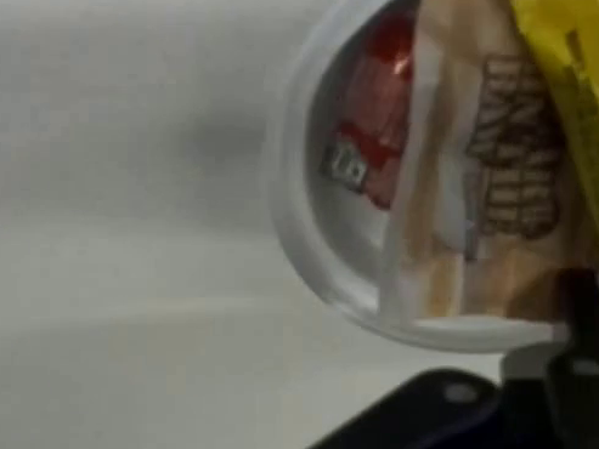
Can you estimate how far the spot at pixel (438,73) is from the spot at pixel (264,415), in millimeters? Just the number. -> 116
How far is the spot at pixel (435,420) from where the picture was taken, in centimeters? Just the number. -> 11.2
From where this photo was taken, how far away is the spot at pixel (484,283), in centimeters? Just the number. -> 15.0
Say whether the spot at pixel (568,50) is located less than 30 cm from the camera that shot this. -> yes
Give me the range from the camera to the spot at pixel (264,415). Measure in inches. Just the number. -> 8.9
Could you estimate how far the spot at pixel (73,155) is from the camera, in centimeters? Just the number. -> 18.0
